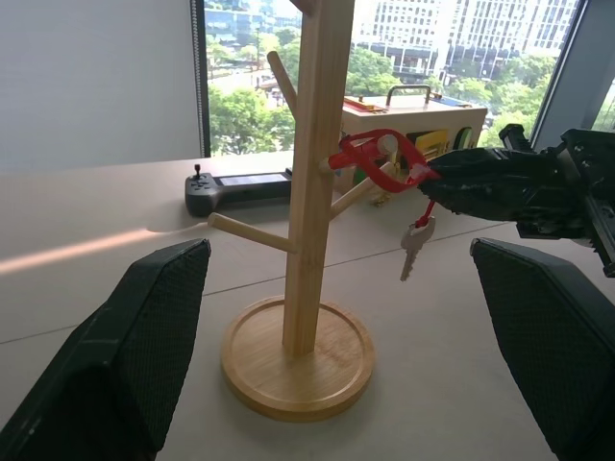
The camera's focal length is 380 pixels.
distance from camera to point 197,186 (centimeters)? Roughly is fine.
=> That's 52 centimeters.
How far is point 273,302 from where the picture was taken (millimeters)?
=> Its depth is about 337 millimeters.
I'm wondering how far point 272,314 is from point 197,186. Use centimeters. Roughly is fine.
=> The distance is about 27 centimeters.
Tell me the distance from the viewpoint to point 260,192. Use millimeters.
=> Point 260,192 sits about 547 millimeters away.
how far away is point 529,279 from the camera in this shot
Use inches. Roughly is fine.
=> Somewhere near 3 inches.
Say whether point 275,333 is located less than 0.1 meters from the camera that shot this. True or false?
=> False
